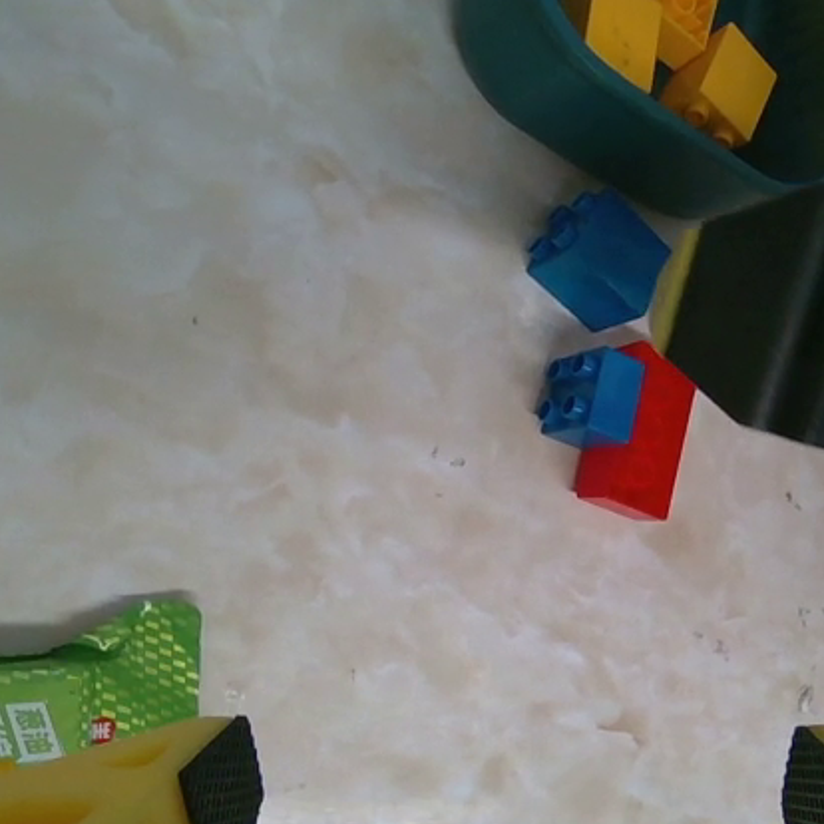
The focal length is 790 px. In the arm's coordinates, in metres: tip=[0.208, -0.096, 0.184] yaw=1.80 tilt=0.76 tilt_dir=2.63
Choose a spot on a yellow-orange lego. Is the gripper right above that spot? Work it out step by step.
Yellow-orange lego: pixel (721, 90)
Spot straight below the gripper: (216, 621)
Gap right in the picture ≈ 0.179 m
Gap up in the picture ≈ 0.206 m
Picture right, in the arm's axes = (cos(yaw), sin(yaw)) = (cos(1.80), sin(1.80)) = (-0.227, 0.974)
Picture up, in the arm's axes = (-sin(yaw), cos(yaw)) = (-0.974, -0.227)
Move = gap right × picture right + gap up × picture up = 0.179 × (-0.227, 0.974) + 0.206 × (-0.974, -0.227) = (-0.241, 0.128) m
New position = tip + move = (0.208, -0.096) + (-0.241, 0.128) = (-0.033, 0.032) m
Distance to move = √((-0.241)² + 0.128²) = 0.273 m
Lined up (within 0.02 m)? 0.273 ≥ 0.02, so no
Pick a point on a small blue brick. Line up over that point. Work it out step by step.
Small blue brick: pixel (590, 407)
Spot straight below the gripper: (216, 621)
Gap right in the picture ≈ 0.118 m
Gap up in the picture ≈ 0.072 m
Picture right, in the arm's axes = (cos(yaw), sin(yaw)) = (cos(1.80), sin(1.80)) = (-0.227, 0.974)
Picture up, in the arm's axes = (-sin(yaw), cos(yaw)) = (-0.974, -0.227)
Move = gap right × picture right + gap up × picture up = 0.118 × (-0.227, 0.974) + 0.072 × (-0.974, -0.227) = (-0.097, 0.099) m
New position = tip + move = (0.208, -0.096) + (-0.097, 0.099) = (0.111, 0.003) m
Distance to move = √((-0.097)² + 0.099²) = 0.139 m
Lined up before the move (within 0.02 m)? 0.139 ≥ 0.02, so no
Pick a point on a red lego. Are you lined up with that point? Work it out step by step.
Red lego: pixel (629, 478)
Spot straight below the gripper: (216, 621)
Gap right in the picture ≈ 0.143 m
Gap up in the picture ≈ 0.048 m
Picture right, in the arm's axes = (cos(yaw), sin(yaw)) = (cos(1.80), sin(1.80)) = (-0.227, 0.974)
Picture up, in the arm's axes = (-sin(yaw), cos(yaw)) = (-0.974, -0.227)
Move = gap right × picture right + gap up × picture up = 0.143 × (-0.227, 0.974) + 0.048 × (-0.974, -0.227) = (-0.079, 0.128) m
New position = tip + move = (0.208, -0.096) + (-0.079, 0.128) = (0.129, 0.032) m
Distance to move = √((-0.079)² + 0.128²) = 0.150 m
Lined up (within 0.02 m)? 0.150 ≥ 0.02, so no
